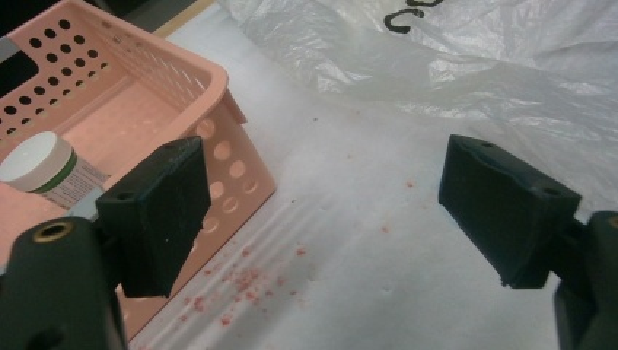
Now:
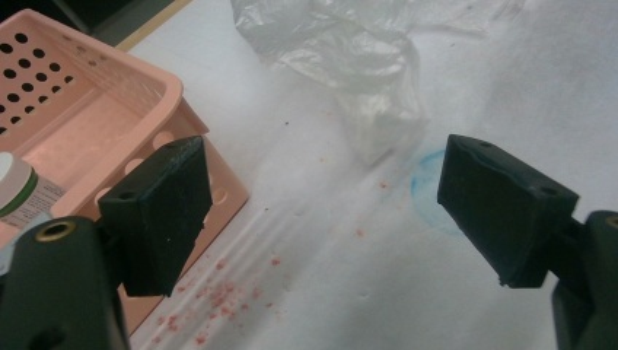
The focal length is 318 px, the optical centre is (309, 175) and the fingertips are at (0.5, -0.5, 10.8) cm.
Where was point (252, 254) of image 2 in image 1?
[278, 243]
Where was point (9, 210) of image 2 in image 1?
[50, 187]
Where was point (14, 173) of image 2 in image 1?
[57, 151]
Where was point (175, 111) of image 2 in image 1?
[220, 99]
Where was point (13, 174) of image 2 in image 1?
[57, 152]
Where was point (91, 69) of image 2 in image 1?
[126, 56]
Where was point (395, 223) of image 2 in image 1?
[421, 222]
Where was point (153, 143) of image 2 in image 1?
[197, 131]
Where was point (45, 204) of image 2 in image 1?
[83, 184]
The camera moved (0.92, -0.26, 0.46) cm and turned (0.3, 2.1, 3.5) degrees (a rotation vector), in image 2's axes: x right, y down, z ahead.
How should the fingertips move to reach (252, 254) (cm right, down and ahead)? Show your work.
Same point in image 1: (278, 243)
Lens distortion: small
Without the rotation = (278, 243) rotated by (-0.3, -2.1, -3.5) degrees = (270, 247)
Parallax in x = 270 - 252 = 18 px
Pixels from centre = 270 - 309 = -39 px
Depth = (focal length * move right - pixels from centre * move ahead) / parallax = (318 * 0.92 - (-39) * 0.46) / 18 = (292.56 - (-17.94)) / 18 = 310.5 / 18 = 17.2 cm
Right of the camera = (x - centre x) * depth / focal length = (252 - 309) * 17.2 / 318 = -3.1 cm
Down from the camera = (y - centre y) * depth / focal length = (254 - 175) * 17.2 / 318 = 4.3 cm
Offset = (right, down, depth) - fingertips = (-3.1, 4.3, 17.2) - (0.5, -0.5, 10.8) = (-3.6, 4.8, 6.4) cm
If I closed now, would that point be between the fingertips? no
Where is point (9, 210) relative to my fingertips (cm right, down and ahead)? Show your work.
Same point in image 1: (50, 187)
Lens distortion: small
Without the rotation = (50, 187) rotated by (-0.3, -2.1, -3.5) degrees = (31, 206)
Parallax in x = 31 - 9 = 22 px
Pixels from centre = 31 - 309 = -278 px
Depth = (focal length * move right - pixels from centre * move ahead) / parallax = (318 * 0.92 - (-278) * 0.46) / 22 = (292.56 - (-127.88)) / 22 = 420.44 / 22 = 19.1 cm
Right of the camera ≈ -18.2 cm
Down from the camera ≈ 2.1 cm
Offset = (right, down, depth) - fingertips = (-18.2, 2.1, 19.1) - (0.5, -0.5, 10.8) = (-18.7, 2.6, 8.3) cm
If I closed now, would that point be between the fingertips? no
